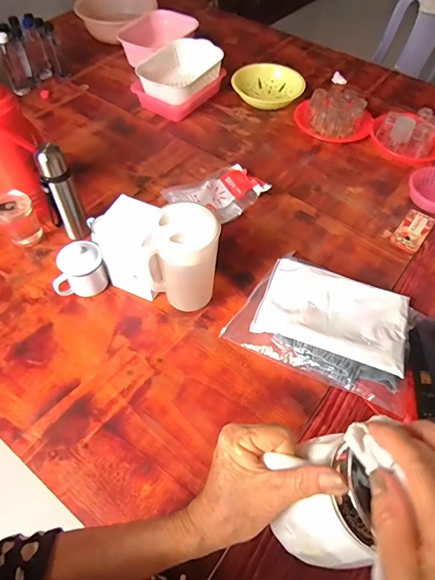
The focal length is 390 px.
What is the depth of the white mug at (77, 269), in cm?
88.0
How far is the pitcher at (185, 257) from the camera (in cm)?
81.6
